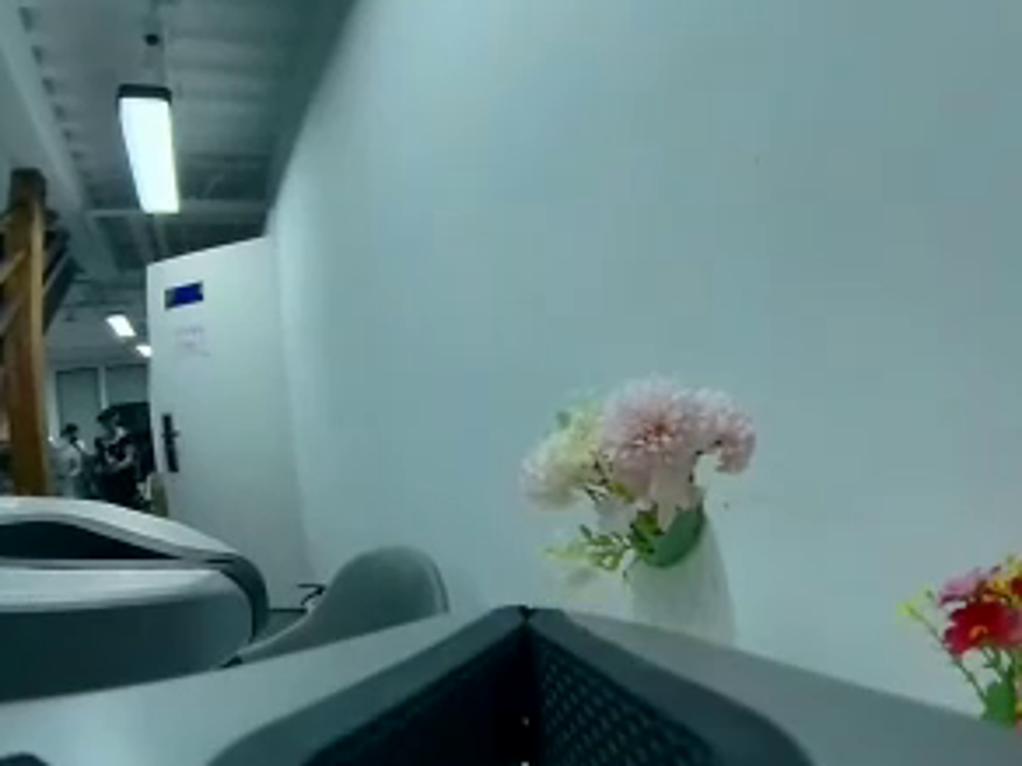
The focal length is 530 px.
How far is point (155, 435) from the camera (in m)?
2.659
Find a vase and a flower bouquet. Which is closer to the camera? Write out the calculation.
Vase: pixel (673, 592), depth ~ 31.3 cm
Flower bouquet: pixel (635, 449), depth ~ 27.9 cm
Depths: 27.9 < 31.3
Answer: flower bouquet
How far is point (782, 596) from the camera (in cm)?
38.3
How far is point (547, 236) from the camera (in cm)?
61.4
